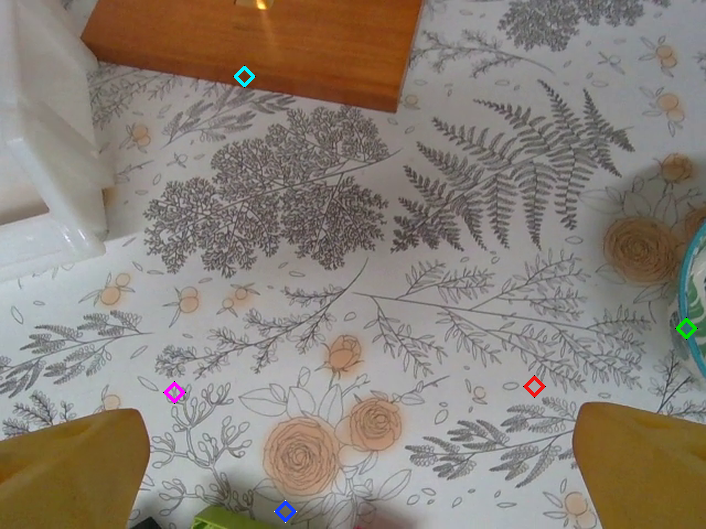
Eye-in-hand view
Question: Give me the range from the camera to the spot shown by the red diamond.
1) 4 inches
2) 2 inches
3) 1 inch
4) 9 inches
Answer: 4)

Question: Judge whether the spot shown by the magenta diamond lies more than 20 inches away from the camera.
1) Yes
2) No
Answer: 2)

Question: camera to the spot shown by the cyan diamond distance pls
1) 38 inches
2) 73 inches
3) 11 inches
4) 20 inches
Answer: 3)

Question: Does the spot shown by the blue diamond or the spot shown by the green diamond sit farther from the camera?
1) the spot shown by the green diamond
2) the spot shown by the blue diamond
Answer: 2)

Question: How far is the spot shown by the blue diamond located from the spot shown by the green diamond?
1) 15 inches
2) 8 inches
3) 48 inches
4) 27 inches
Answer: 2)

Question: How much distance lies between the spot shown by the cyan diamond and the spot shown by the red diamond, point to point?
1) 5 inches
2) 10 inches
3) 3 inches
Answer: 2)

